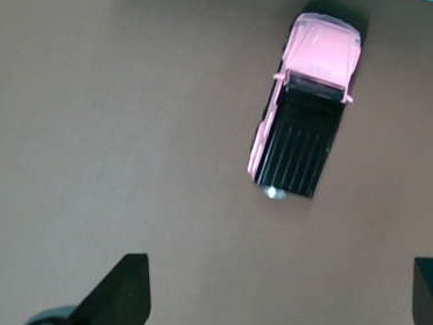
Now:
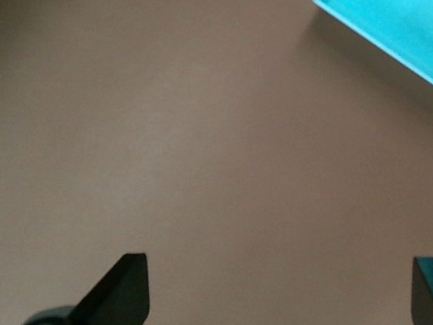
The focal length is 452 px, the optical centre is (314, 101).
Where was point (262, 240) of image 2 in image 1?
[196, 324]
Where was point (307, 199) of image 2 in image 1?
[238, 241]
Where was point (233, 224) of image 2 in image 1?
hidden
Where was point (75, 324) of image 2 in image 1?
on the gripper
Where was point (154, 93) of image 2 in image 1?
out of view
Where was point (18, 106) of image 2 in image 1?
out of view
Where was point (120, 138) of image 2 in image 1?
out of view
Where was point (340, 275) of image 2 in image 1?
out of view
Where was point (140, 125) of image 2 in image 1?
out of view
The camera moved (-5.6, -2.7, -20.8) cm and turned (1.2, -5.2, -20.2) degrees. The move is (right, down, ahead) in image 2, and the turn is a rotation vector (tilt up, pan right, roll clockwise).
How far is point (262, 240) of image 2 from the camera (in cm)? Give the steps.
Match in image 1: (196, 324)
Lens distortion: small
With the camera's turn undone = (196, 324) rotated by (-1.2, 5.2, 20.2) degrees = (168, 283)
Shift in x = 168 − 262 = -94 px
Pixels from centre = 168 − 314 = -146 px
Depth = (focal length × move right − pixels from centre × move ahead) ÷ shift = (452 × (-5.6) − (-146) × (-20.8)) ÷ (-94) = (-2531.2 − 3036.8) ÷ (-94) = -5568 ÷ (-94) = 59.2 cm
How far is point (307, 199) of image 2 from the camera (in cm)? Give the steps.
Match in image 1: (238, 241)
Lens distortion: small
With the camera's turn undone = (238, 241) rotated by (-1.2, 5.2, 20.2) degrees = (234, 221)
Shift in x = 234 − 307 = -73 px
Pixels from centre = 234 − 314 = -80 px
Depth = (focal length × move right − pixels from centre × move ahead) ÷ shift = (452 × (-5.6) − (-80) × (-20.8)) ÷ (-73) = (-2531.2 − 1664) ÷ (-73) = -4195.2 ÷ (-73) = 57.5 cm
